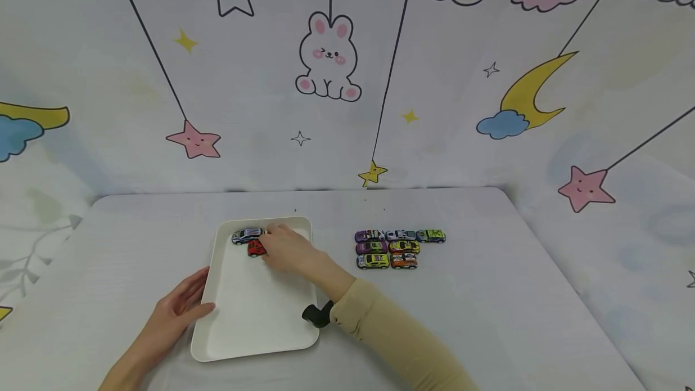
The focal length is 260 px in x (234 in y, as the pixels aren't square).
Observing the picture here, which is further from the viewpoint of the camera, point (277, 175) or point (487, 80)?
point (277, 175)

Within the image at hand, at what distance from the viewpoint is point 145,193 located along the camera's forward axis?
622 mm

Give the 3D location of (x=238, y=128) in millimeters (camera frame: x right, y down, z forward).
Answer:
(-213, -145, 515)

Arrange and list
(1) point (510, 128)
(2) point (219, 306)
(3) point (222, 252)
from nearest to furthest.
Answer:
(2) point (219, 306)
(3) point (222, 252)
(1) point (510, 128)

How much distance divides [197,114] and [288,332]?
0.453m

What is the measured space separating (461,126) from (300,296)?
0.498 m

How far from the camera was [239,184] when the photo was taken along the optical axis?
63.2cm

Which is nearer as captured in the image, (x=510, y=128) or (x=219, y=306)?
(x=219, y=306)

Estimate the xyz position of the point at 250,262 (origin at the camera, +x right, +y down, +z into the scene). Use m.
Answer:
(-0.189, 0.146, 0.514)

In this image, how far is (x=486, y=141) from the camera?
606 mm

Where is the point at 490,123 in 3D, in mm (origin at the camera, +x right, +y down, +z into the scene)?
(300, -166, 559)

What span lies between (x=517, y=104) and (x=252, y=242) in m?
0.604

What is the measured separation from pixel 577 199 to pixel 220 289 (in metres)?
0.707

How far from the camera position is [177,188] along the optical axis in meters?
0.623

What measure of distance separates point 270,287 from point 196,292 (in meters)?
0.121

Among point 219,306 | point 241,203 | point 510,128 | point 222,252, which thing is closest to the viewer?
point 219,306

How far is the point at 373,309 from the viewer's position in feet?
1.122

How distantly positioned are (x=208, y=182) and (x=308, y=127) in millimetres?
282

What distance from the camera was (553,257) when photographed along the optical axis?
568 mm

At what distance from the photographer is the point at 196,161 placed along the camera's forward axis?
1.868 ft

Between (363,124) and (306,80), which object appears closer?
(306,80)

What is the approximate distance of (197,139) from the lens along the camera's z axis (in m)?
0.526

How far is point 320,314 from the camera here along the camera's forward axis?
1.287ft
